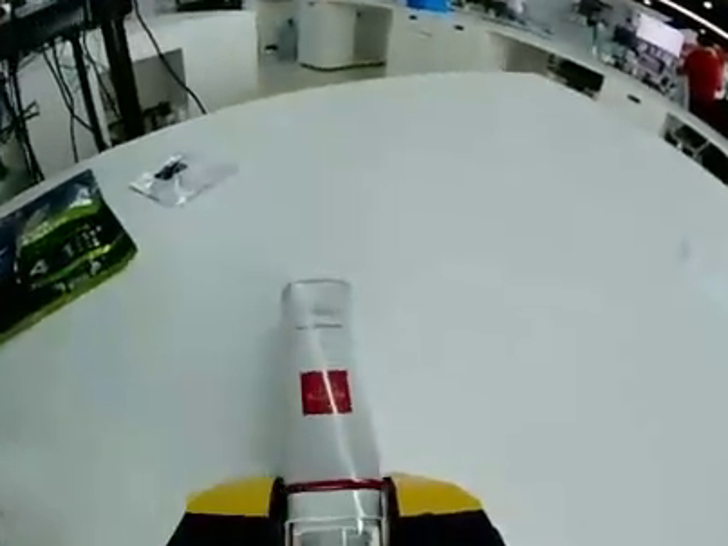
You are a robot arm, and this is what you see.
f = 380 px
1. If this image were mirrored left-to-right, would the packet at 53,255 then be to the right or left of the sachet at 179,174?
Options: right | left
right
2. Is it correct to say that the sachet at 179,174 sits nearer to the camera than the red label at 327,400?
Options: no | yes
no
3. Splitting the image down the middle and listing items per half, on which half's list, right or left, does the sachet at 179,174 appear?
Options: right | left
left
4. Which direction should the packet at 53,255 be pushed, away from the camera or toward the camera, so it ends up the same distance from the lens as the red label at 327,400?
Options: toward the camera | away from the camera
toward the camera
